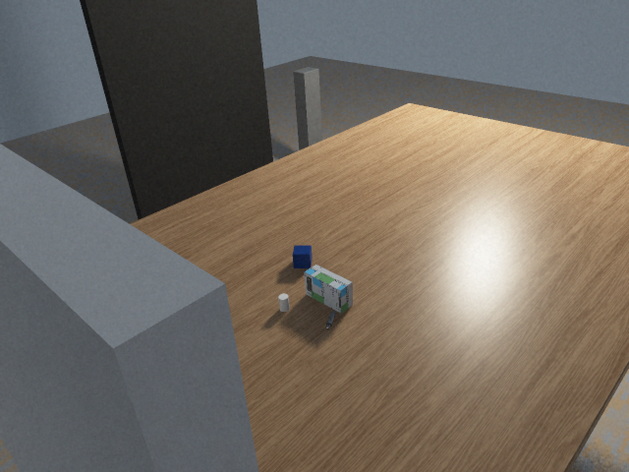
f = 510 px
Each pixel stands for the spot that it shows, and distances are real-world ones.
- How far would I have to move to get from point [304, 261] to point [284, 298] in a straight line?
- 13.7 centimetres.
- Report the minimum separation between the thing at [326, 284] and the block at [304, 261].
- 6.3 centimetres.
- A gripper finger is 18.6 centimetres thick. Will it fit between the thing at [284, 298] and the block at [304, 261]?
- Nope.
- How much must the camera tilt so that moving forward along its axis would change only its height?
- 59°.
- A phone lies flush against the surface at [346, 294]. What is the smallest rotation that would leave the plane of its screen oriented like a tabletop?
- 90°.
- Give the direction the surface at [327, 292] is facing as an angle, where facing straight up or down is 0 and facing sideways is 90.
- 90°.
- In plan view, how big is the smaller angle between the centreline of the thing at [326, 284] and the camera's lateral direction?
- 43°.
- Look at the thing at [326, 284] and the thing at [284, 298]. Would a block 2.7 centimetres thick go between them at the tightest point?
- Yep.
